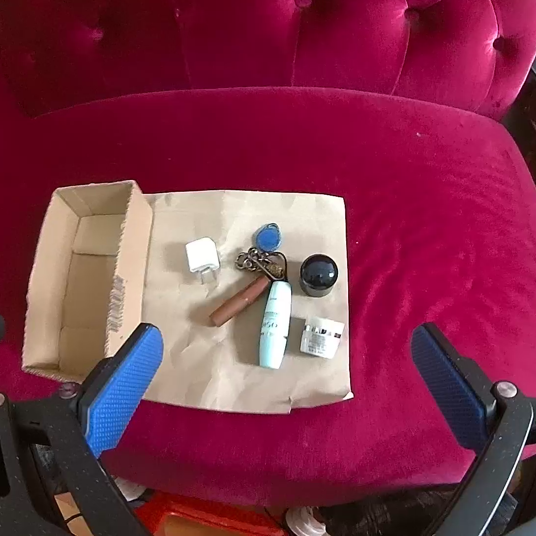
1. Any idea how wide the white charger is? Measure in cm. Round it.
3 centimeters.
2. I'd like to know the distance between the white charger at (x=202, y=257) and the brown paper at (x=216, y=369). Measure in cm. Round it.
12 centimeters.
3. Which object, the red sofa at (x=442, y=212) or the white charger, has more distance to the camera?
The red sofa.
